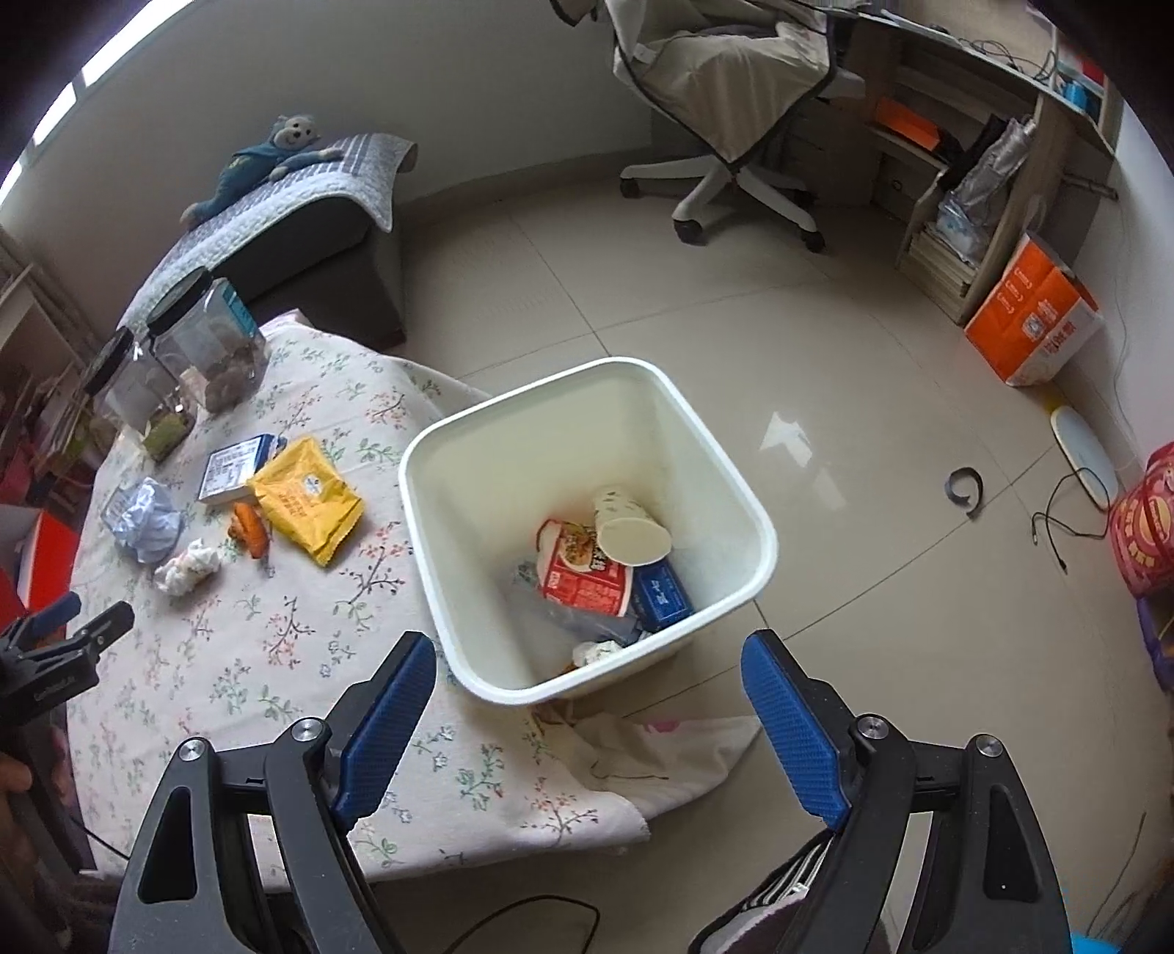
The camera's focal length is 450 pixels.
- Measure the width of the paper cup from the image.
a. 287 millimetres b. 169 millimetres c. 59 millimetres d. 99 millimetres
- c. 59 millimetres
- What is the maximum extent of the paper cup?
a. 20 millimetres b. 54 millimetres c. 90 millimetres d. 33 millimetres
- c. 90 millimetres
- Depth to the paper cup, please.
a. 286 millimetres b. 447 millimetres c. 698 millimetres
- b. 447 millimetres
